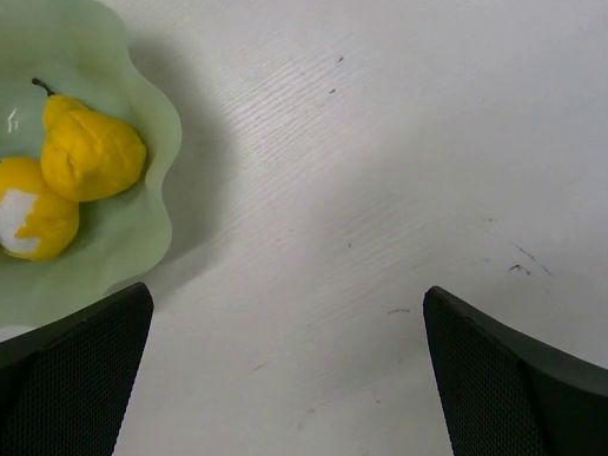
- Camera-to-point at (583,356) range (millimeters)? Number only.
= 313
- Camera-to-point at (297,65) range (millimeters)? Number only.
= 323
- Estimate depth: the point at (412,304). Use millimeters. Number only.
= 327
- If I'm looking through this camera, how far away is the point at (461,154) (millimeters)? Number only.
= 313
